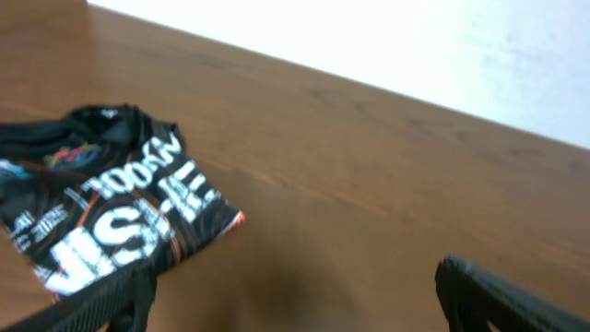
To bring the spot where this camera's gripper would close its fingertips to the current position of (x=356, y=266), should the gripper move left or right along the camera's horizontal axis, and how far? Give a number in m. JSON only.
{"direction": "right", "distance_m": 0.065}

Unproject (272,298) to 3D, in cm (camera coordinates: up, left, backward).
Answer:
(-12.3, 2.3, -28.0)

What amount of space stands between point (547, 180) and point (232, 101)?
0.562 meters

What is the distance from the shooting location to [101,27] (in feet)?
1.894

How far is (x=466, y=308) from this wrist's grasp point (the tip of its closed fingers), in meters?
0.050

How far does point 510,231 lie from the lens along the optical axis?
1.345 ft

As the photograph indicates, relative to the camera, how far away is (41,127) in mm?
316

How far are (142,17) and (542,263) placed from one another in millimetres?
819

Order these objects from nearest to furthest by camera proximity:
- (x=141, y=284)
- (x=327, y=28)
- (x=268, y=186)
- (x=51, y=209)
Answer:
(x=141, y=284) < (x=51, y=209) < (x=268, y=186) < (x=327, y=28)

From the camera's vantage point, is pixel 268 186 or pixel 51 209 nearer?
pixel 51 209

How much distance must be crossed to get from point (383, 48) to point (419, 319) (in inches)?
18.70

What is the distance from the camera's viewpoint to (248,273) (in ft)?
0.957

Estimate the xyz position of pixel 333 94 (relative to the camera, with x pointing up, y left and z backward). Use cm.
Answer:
(13.8, -6.9, -57.4)

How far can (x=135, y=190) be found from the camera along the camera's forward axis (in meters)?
0.288

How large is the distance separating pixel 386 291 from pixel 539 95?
538 millimetres

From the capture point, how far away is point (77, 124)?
32.2 centimetres

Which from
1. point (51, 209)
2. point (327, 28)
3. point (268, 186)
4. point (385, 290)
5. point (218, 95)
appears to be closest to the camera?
point (51, 209)

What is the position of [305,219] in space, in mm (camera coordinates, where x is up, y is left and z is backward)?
(-63, -10, -352)

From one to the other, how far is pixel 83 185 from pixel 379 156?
0.379 meters

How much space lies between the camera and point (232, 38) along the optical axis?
61.8 centimetres

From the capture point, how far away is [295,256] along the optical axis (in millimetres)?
315

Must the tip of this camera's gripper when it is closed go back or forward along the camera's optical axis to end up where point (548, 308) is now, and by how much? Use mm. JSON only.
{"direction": "back", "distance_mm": 35}

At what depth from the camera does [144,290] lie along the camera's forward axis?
0.292ft

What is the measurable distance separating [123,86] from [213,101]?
13.8cm

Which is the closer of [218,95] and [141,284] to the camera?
[141,284]

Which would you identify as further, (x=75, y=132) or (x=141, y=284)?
(x=75, y=132)

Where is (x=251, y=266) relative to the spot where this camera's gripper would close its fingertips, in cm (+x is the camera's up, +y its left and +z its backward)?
(-6.5, 4.5, -20.2)
